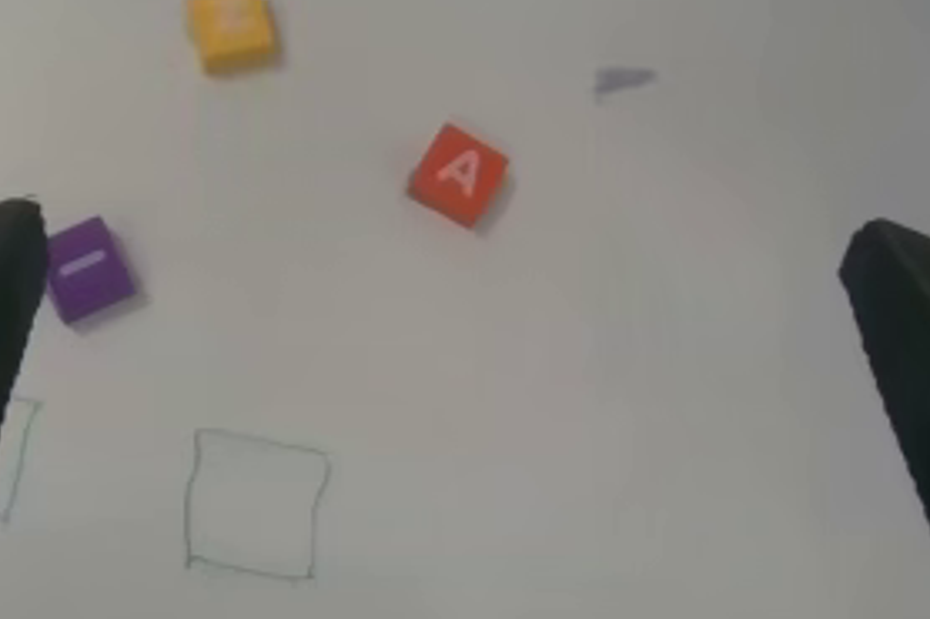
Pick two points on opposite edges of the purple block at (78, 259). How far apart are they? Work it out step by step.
Physical size ≈ 3.2 cm
Edges: (64, 231), (103, 309)
Size in pixels = √((103 − 64)² + (309 − 231)²) = 87 px
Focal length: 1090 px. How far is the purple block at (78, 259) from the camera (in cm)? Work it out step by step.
Depth = focal length × physical size ÷ size in pixels = 1090 × 3.2 ÷ 87 = 40.1 cm
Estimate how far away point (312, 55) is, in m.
0.45
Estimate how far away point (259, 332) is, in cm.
41.8
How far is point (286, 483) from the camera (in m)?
0.40
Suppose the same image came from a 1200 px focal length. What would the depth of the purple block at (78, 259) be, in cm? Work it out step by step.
Depth = focal length × physical size ÷ size in pixels = 1200 × 3.2 ÷ 87 = 44.1 cm
